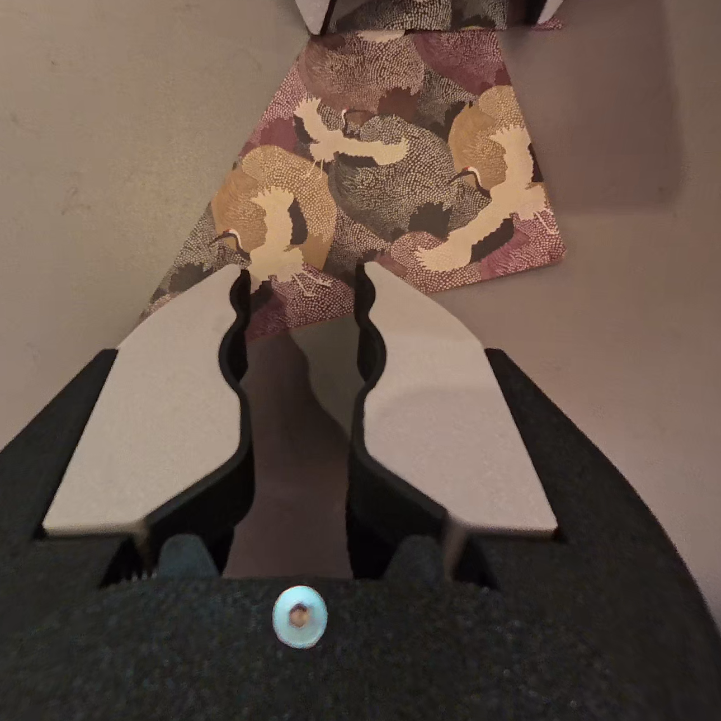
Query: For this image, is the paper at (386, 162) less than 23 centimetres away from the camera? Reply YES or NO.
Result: YES
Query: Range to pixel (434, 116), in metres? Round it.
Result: 0.14 metres
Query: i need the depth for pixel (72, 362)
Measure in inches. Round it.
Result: 5 inches
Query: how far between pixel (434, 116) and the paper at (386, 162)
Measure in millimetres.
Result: 22 millimetres
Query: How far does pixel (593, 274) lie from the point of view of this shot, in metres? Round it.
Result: 0.15 metres
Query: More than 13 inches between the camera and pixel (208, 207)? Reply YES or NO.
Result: NO
